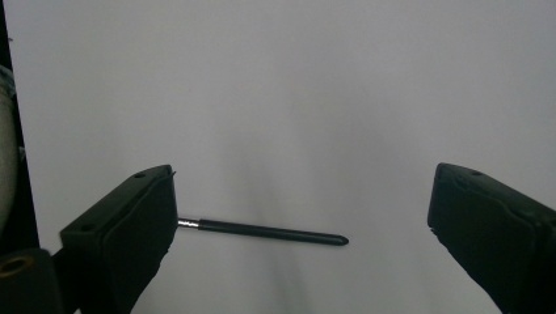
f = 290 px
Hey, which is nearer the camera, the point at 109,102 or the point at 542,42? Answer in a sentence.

That would be the point at 109,102.

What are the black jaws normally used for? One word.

Grasping

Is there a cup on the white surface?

No, there is no cup on the white surface.

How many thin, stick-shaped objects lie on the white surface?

Just one

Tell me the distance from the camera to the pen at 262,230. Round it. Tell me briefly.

Around 8 in.

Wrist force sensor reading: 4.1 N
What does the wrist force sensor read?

4.1 N

